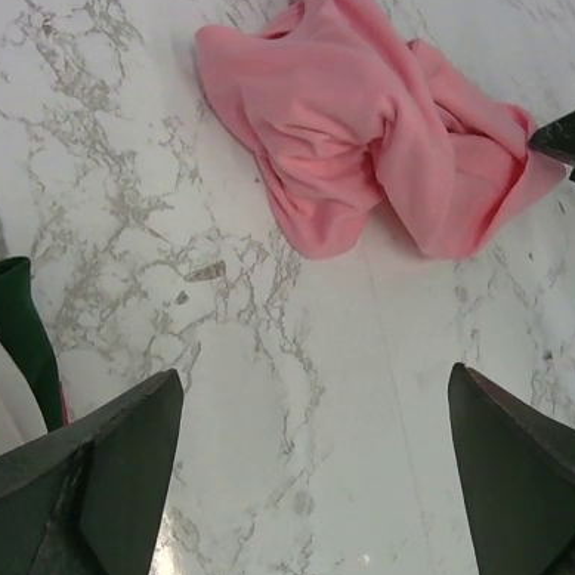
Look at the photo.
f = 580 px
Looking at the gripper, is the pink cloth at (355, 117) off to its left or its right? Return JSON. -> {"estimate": "right"}
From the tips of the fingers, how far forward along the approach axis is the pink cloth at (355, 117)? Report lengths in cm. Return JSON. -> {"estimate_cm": 19.0}
